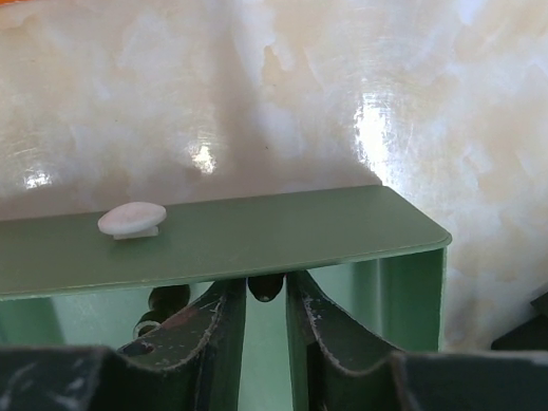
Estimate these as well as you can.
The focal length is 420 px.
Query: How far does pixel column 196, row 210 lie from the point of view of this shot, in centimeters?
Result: 16 centimeters
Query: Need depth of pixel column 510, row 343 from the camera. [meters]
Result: 0.18 meters
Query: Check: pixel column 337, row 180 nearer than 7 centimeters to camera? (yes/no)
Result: no
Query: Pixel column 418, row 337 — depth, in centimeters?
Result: 14 centimeters
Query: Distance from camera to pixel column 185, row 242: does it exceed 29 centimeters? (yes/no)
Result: no
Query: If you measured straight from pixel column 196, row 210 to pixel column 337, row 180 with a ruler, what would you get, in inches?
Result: 2 inches
